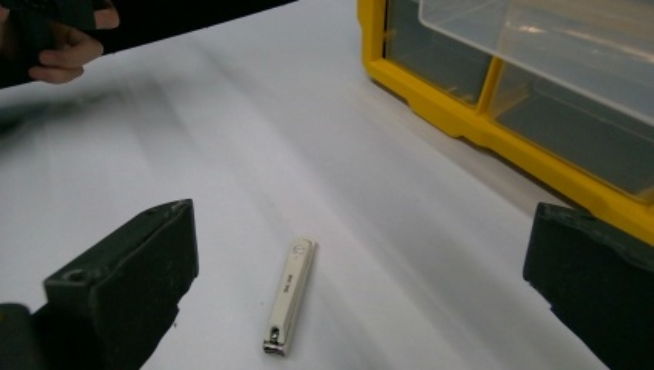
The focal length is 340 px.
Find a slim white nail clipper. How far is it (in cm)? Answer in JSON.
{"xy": [278, 338], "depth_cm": 17.1}
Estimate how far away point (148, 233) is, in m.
0.071
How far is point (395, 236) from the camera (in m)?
0.218
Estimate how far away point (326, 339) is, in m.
0.178
